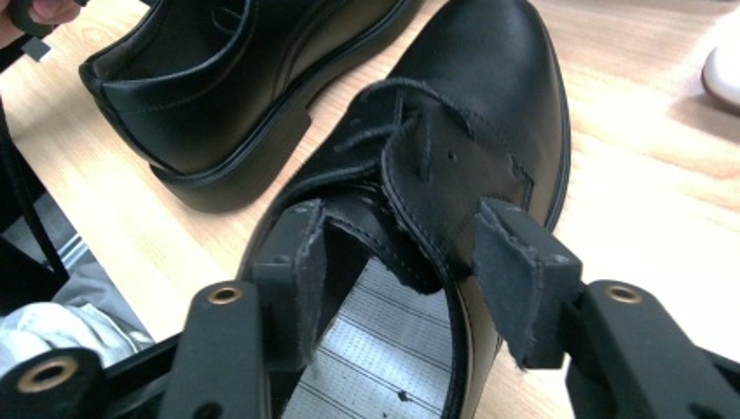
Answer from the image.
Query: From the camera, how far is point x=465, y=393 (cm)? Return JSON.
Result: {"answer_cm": 9.7}
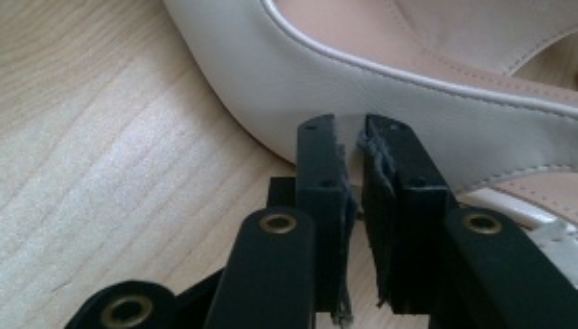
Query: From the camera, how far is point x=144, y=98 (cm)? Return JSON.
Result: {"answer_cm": 12.6}
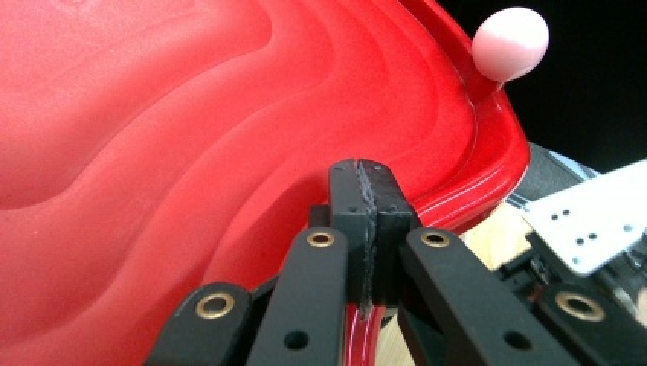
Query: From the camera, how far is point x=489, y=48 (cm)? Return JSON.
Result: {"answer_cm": 16.6}
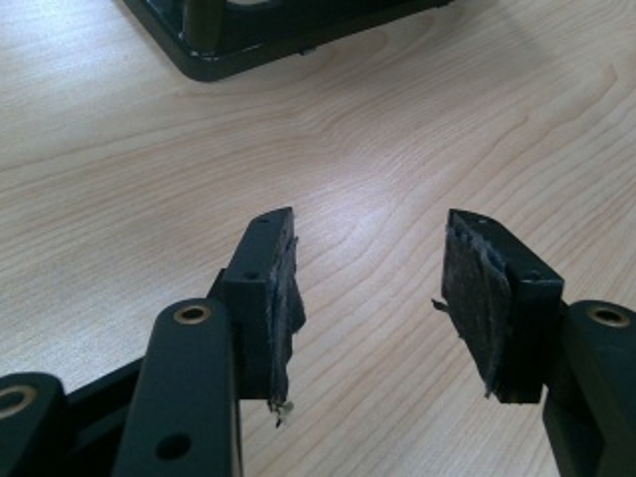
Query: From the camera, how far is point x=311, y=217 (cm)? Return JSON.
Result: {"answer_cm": 18.8}
